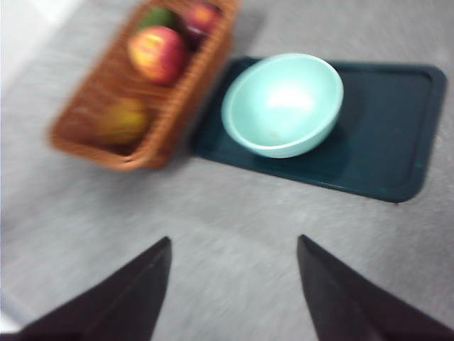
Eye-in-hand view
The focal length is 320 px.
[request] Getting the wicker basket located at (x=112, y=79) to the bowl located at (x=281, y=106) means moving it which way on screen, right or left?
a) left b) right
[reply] b) right
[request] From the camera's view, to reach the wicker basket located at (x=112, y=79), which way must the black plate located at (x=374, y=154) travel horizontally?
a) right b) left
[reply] b) left
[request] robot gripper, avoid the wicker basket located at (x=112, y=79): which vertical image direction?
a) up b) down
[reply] b) down
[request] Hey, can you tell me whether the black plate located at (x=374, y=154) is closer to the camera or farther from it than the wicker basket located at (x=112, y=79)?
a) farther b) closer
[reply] b) closer
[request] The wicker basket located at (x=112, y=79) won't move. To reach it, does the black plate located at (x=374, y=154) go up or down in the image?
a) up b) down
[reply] a) up
